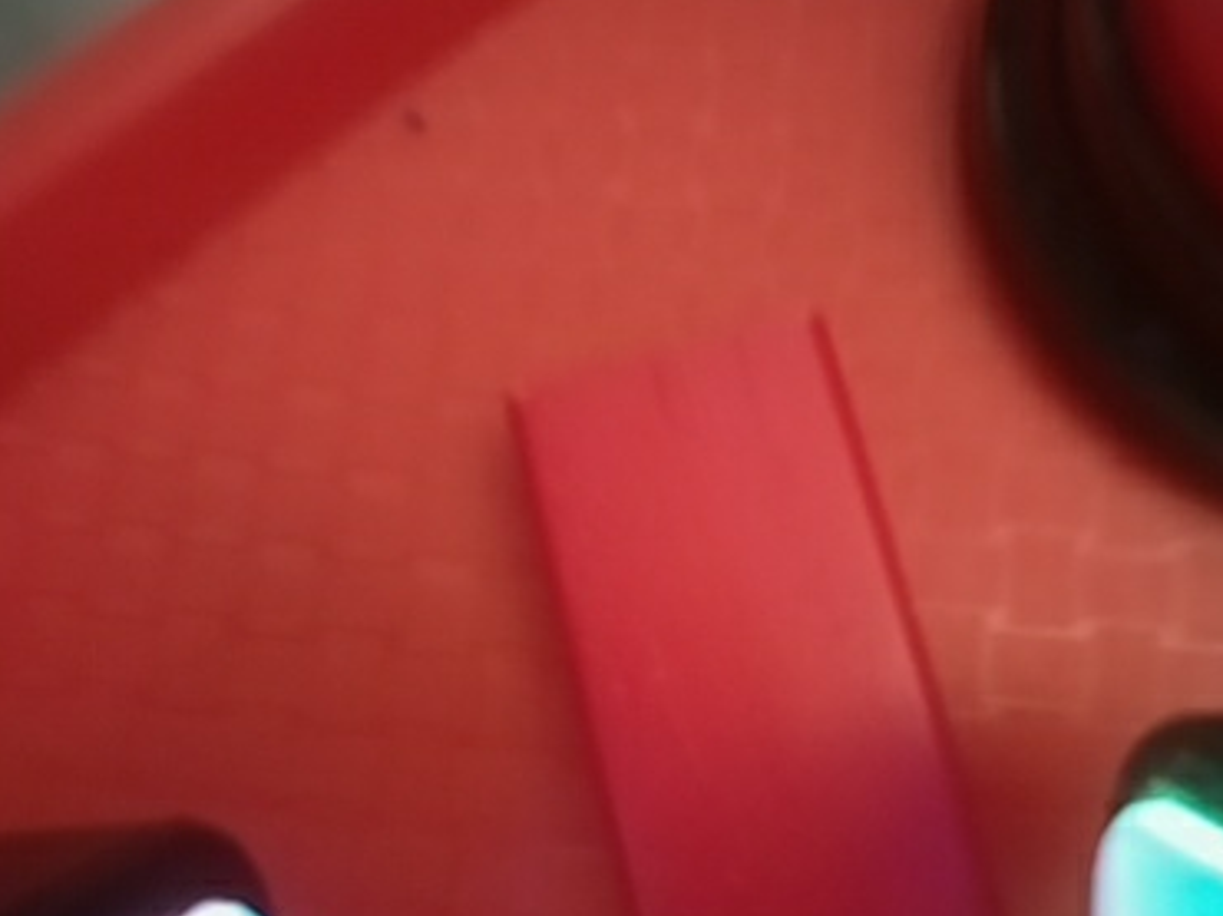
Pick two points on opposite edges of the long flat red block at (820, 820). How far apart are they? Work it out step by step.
Physical span ≈ 2.7 cm
Opposite edges: (629, 873), (951, 785)
Span in the image = sqrt((951 - 629)^2 + (873 - 785)^2) = 334 px
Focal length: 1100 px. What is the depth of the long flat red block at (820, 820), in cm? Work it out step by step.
Distance from the camera = focal length * physical span / span in the image = 1100 * 2.7 / 334 = 8.9 cm
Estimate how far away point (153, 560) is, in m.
0.11
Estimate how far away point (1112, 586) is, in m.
0.10
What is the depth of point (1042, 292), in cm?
10.7
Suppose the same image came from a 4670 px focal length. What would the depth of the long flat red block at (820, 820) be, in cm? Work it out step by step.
Distance from the camera = focal length * physical span / span in the image = 4670 * 2.7 / 334 = 37.8 cm
